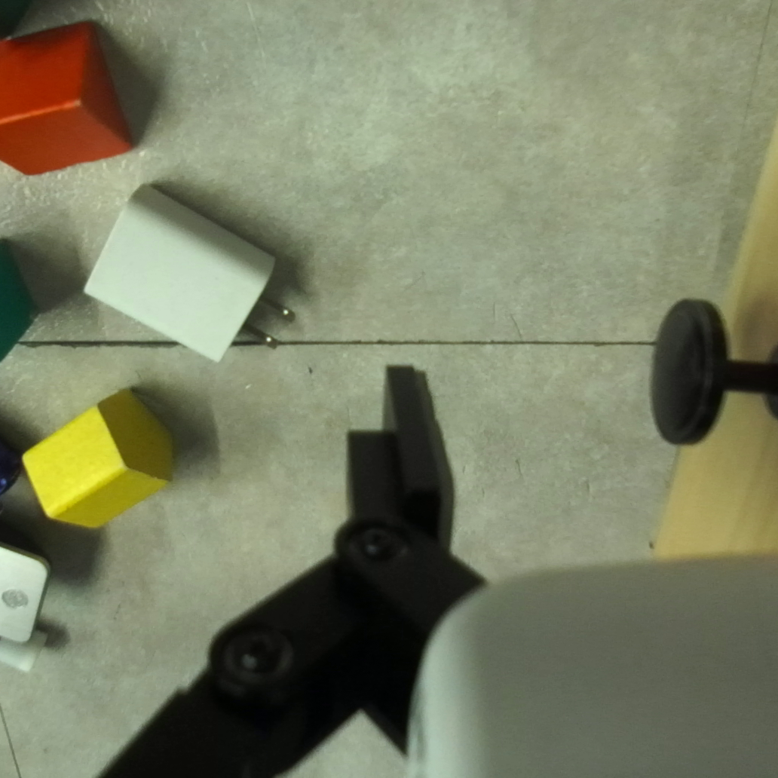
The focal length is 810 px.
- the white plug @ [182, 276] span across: 52 mm
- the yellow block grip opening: 53 mm
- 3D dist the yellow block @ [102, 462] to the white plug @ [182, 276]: 75 mm
